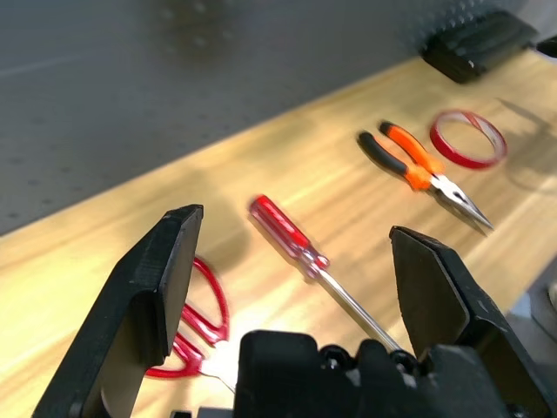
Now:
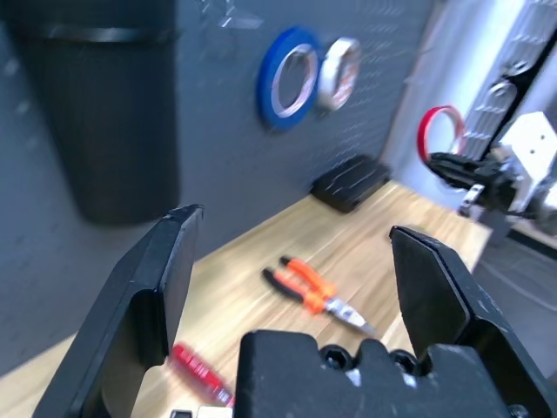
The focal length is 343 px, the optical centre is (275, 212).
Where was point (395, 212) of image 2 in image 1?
[532, 89]
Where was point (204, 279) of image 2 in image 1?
[291, 134]
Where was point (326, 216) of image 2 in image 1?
[440, 84]
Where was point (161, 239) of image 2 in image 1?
on the gripper
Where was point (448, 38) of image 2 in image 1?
out of view
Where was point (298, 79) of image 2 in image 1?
out of view
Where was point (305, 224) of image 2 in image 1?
[414, 89]
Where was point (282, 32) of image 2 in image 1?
out of view
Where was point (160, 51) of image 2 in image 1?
out of view
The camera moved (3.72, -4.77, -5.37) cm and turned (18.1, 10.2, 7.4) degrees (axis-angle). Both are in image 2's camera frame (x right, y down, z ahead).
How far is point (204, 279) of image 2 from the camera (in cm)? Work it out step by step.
Same point in image 1: (291, 134)
Lens distortion: small
Corrected for the turn = (291, 134) rotated by (-18.1, -10.2, -7.4) degrees = (227, 246)
Disparity in y = 246 − 279 = -33 px
Pixels from centre = 246 − 212 = 34 px
Depth = (focal length × move down − pixels from centre × move ahead) ÷ disparity = (343 × (-4.77) − 34 × (-5.37)) ÷ (-33) = (-1636.11 − (-182.58)) ÷ (-33) = -1453.53 ÷ (-33) = 44.0 cm
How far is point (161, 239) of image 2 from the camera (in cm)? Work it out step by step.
Same point in image 1: it moves with the camera, so can't triangulate
Depth ≈ 9.3 cm
